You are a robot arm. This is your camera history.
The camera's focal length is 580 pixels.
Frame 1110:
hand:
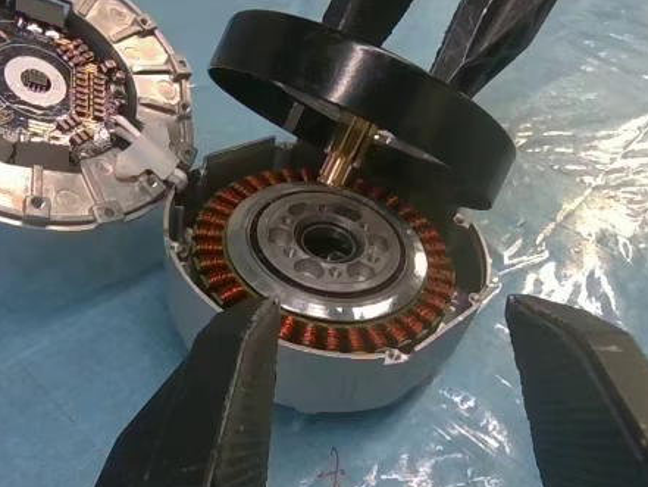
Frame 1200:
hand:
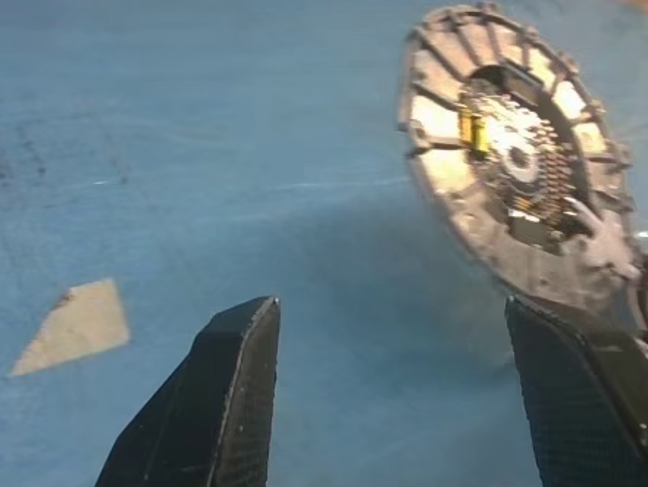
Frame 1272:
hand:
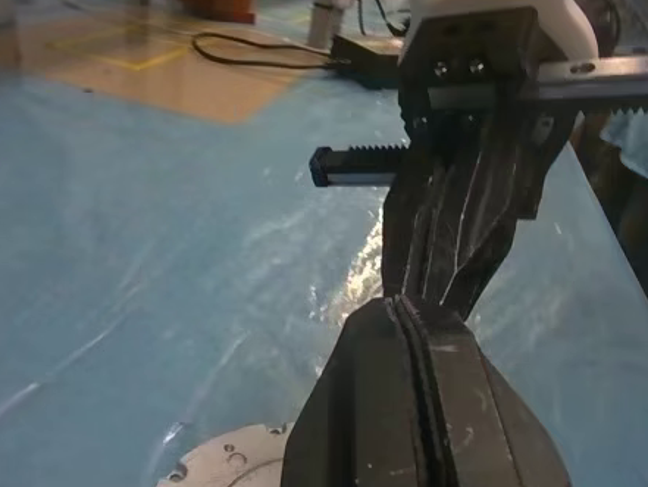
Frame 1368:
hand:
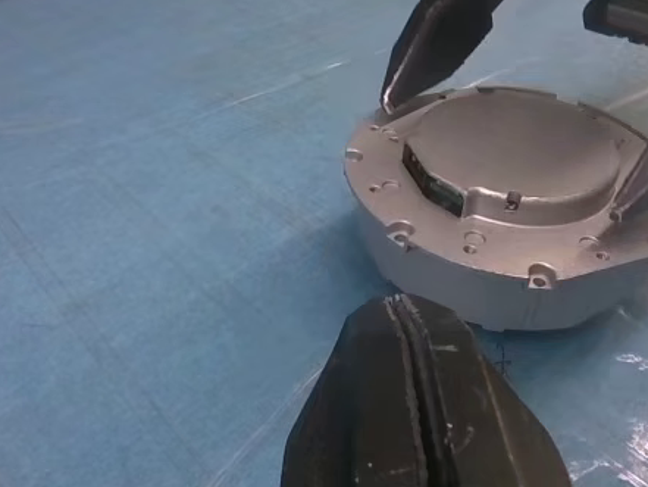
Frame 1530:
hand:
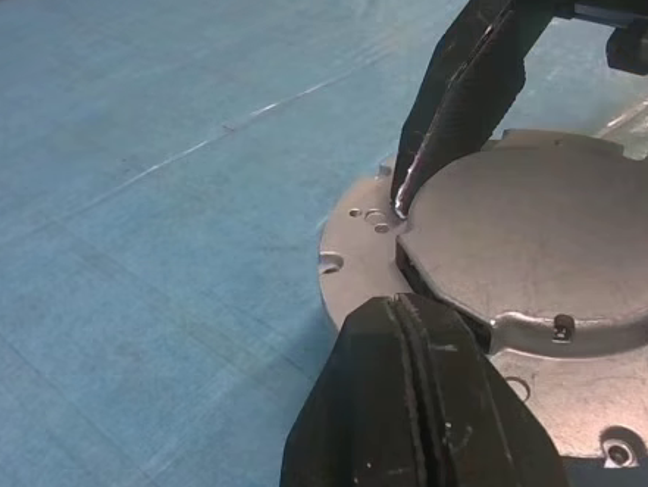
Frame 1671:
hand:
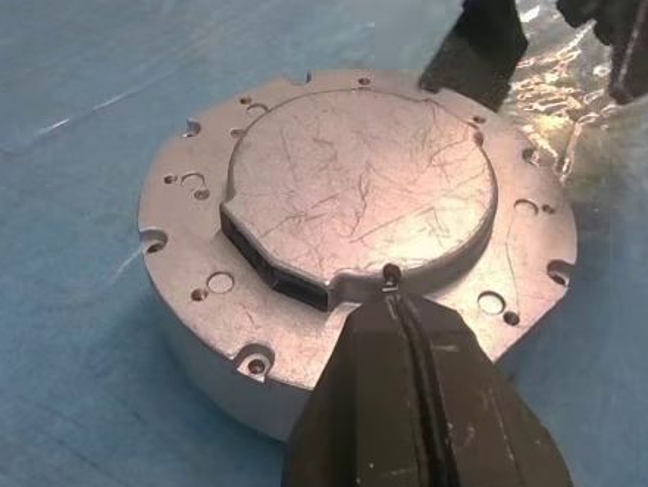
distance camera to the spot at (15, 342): 14.3 cm.
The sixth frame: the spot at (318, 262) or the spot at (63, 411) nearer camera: The spot at (318, 262).
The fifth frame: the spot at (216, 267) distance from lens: 17.8 cm.
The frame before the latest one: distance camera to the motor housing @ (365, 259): 12.7 cm.
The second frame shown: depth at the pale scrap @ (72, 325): 16.1 cm.
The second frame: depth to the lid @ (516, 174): 16.0 cm.
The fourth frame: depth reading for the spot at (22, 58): 33.5 cm.
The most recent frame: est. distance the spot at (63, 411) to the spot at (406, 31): 24.5 cm.
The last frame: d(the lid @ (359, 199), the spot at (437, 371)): 5.7 cm.
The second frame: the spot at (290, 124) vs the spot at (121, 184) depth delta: 5.4 cm.
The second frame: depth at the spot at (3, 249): 17.7 cm.
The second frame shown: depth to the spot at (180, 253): 18.9 cm.
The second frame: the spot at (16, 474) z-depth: 12.9 cm.
